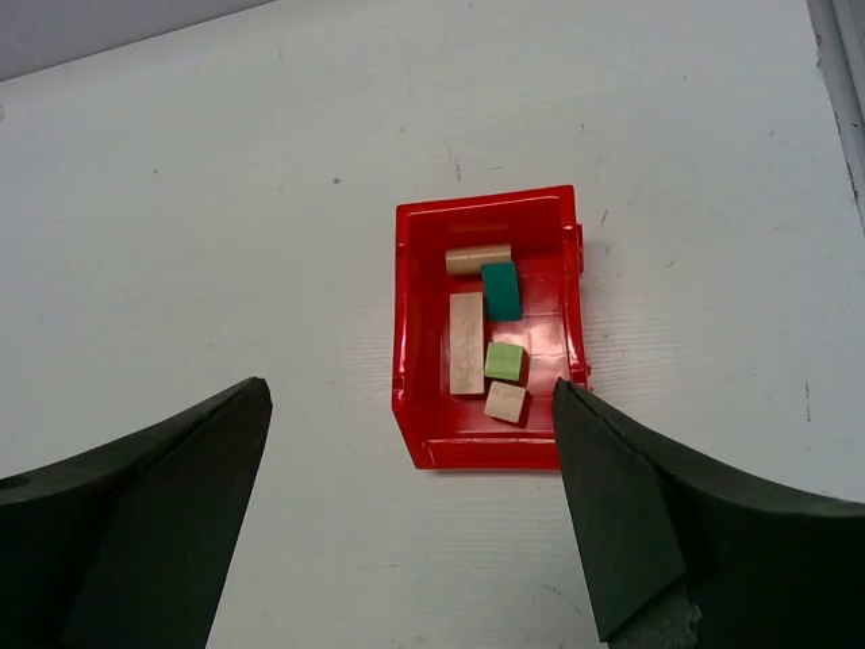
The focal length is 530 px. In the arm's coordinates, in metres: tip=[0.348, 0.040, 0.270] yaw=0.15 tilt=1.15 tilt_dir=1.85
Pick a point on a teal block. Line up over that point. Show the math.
Teal block: pixel (502, 291)
Where the gripper would land: (514, 434)
Offset right in the image ≈ -0.009 m
Offset up in the image ≈ 0.105 m
Image right, in the arm's axes = (cos(yaw), sin(yaw)) = (cos(0.15), sin(0.15)) = (0.989, 0.149)
Image up, in the arm's axes = (-sin(yaw), cos(yaw)) = (-0.149, 0.989)
Move = offset right × image right + offset up × image up = -0.009 × (0.989, 0.149) + 0.105 × (-0.149, 0.989) = (-0.025, 0.103) m
New position = tip + move = (0.348, 0.040) + (-0.025, 0.103) = (0.323, 0.143) m
Length of the move = √((-0.025)² + 0.103²) = 0.106 m
Lined up to begin with (within 0.02 m)? 0.106 ≥ 0.02, so no
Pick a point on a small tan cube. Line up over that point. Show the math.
Small tan cube: pixel (507, 402)
Where the gripper would land: (514, 434)
Offset right in the image ≈ -0.007 m
Offset up in the image ≈ 0.023 m
Image right, in the arm's axes = (cos(yaw), sin(yaw)) = (cos(0.15), sin(0.15)) = (0.989, 0.149)
Image up, in the arm's axes = (-sin(yaw), cos(yaw)) = (-0.149, 0.989)
Move = offset right × image right + offset up × image up = -0.007 × (0.989, 0.149) + 0.023 × (-0.149, 0.989) = (-0.010, 0.022) m
New position = tip + move = (0.348, 0.040) + (-0.010, 0.022) = (0.338, 0.062) m
Length of the move = √((-0.010)² + 0.022²) = 0.024 m
Lined up to begin with (within 0.02 m)? 0.024 ≥ 0.02, so no
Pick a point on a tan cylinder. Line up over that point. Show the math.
Tan cylinder: pixel (479, 258)
Where the gripper would land: (514, 434)
Offset right in the image ≈ -0.025 m
Offset up in the image ≈ 0.129 m
Image right, in the arm's axes = (cos(yaw), sin(yaw)) = (cos(0.15), sin(0.15)) = (0.989, 0.149)
Image up, in the arm's axes = (-sin(yaw), cos(yaw)) = (-0.149, 0.989)
Move = offset right × image right + offset up × image up = -0.025 × (0.989, 0.149) + 0.129 × (-0.149, 0.989) = (-0.044, 0.124) m
New position = tip + move = (0.348, 0.040) + (-0.044, 0.124) = (0.304, 0.164) m
Length of the move = √((-0.044)² + 0.124²) = 0.132 m
Lined up to begin with (within 0.02 m)? 0.132 ≥ 0.02, so no
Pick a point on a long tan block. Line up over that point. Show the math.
Long tan block: pixel (466, 342)
Where the gripper would land: (514, 434)
Offset right in the image ≈ -0.034 m
Offset up in the image ≈ 0.067 m
Image right, in the arm's axes = (cos(yaw), sin(yaw)) = (cos(0.15), sin(0.15)) = (0.989, 0.149)
Image up, in the arm's axes = (-sin(yaw), cos(yaw)) = (-0.149, 0.989)
Move = offset right × image right + offset up × image up = -0.034 × (0.989, 0.149) + 0.067 × (-0.149, 0.989) = (-0.044, 0.061) m
New position = tip + move = (0.348, 0.040) + (-0.044, 0.061) = (0.304, 0.101) m
Length of the move = √((-0.044)² + 0.061²) = 0.075 m
Lined up to begin with (within 0.02 m)? 0.075 ≥ 0.02, so no
